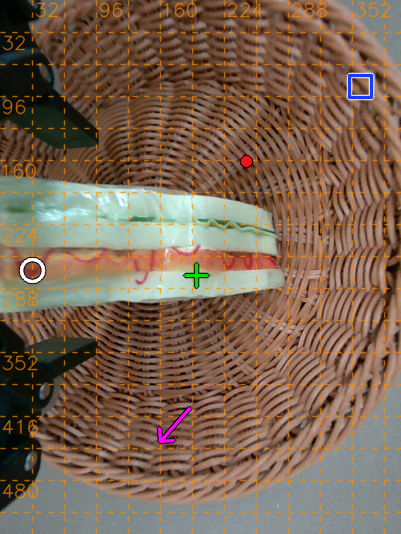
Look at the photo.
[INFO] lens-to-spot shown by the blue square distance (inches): 6.0
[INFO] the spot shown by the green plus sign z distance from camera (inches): 6.0
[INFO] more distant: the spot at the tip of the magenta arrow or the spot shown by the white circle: spot at the tip of the magenta arrow
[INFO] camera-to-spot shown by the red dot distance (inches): 8.1
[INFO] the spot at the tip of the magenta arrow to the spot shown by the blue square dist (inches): 8.4
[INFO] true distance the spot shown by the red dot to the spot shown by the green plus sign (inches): 3.7
